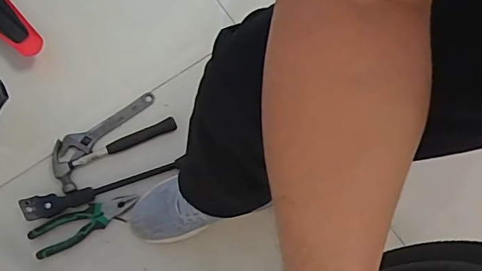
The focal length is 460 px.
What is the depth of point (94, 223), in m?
0.761
